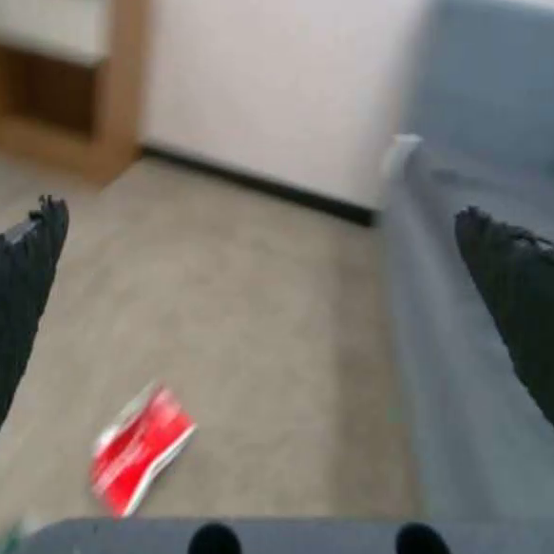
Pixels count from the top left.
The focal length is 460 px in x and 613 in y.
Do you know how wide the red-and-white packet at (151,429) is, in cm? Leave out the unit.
9.6
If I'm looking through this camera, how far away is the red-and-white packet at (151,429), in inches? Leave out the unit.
25.6
